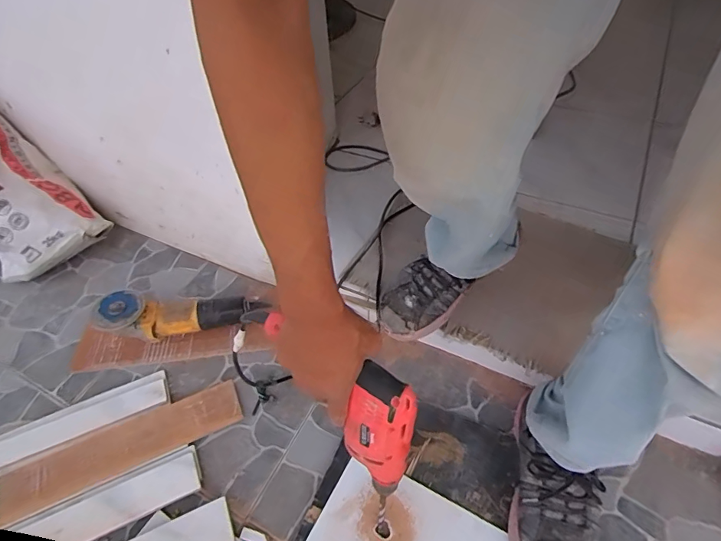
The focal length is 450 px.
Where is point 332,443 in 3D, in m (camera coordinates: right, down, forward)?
(-0.046, 0.280, 0.733)

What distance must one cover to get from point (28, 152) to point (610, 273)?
4.053 ft

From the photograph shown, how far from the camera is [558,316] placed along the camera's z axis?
79.1 cm

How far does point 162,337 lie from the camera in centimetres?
88.0

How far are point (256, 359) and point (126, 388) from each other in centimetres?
24.0

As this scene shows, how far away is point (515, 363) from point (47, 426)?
801mm

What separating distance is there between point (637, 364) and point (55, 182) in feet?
3.842

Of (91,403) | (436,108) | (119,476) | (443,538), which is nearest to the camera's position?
(436,108)

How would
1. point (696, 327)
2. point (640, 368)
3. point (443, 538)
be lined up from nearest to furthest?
point (696, 327)
point (640, 368)
point (443, 538)

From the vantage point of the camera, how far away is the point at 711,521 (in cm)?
64.8

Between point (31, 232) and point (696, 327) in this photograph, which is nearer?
point (696, 327)

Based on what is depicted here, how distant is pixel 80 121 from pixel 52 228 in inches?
9.28

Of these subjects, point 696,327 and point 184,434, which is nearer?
point 696,327

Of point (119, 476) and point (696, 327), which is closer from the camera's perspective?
point (696, 327)

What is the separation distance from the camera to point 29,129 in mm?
986

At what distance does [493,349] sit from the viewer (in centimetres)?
74.5

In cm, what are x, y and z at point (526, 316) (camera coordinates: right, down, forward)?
(28.4, 8.0, 79.5)

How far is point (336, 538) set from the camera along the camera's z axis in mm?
633

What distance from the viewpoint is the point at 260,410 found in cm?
77.6

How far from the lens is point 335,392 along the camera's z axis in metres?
0.438

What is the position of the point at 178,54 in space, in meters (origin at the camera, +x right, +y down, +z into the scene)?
(-0.264, -0.311, 0.642)

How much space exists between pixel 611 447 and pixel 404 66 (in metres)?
0.454

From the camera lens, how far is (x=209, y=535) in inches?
24.99
